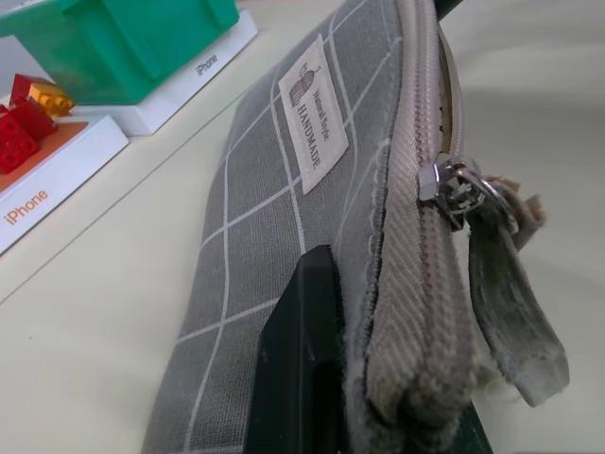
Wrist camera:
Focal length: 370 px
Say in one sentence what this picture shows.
The picture shows a close-up of a grey checked zip pouch at a black gripper, with iPhone boxes, a green container and toy bricks behind it.
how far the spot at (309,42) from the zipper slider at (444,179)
I get 102 millimeters.
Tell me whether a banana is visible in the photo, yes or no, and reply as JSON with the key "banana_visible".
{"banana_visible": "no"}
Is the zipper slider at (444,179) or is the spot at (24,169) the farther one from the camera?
The spot at (24,169) sits farther back.
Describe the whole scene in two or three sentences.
A grey fabric pouch with a white check pattern and a zipper is held up close to the camera by a black gripper, above a pale surface. A sewn-on label on the pouch reads "Natural Style HANDMADE". In the upper left are white iPhone boxes, with a green container and some red and orange toy bricks on top of them.
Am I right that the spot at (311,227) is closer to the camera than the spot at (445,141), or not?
nope
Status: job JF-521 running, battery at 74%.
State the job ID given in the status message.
JF-521
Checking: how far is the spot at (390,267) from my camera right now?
That's 62 millimeters.
